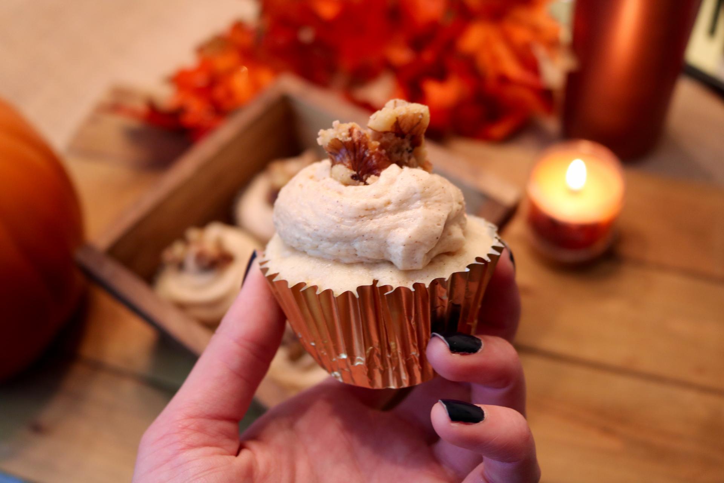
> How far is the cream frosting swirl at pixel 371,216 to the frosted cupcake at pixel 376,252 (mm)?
Roughly 11 millimetres.
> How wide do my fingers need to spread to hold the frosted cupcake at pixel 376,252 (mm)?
Roughly 69 millimetres.
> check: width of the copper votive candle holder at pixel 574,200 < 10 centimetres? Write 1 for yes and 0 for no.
1
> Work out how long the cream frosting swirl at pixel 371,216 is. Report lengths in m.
Roughly 0.055 metres.
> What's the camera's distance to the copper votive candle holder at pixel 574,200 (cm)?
Roughly 40.9 centimetres.
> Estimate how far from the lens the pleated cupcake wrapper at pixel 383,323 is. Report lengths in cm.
Roughly 24.7 centimetres.
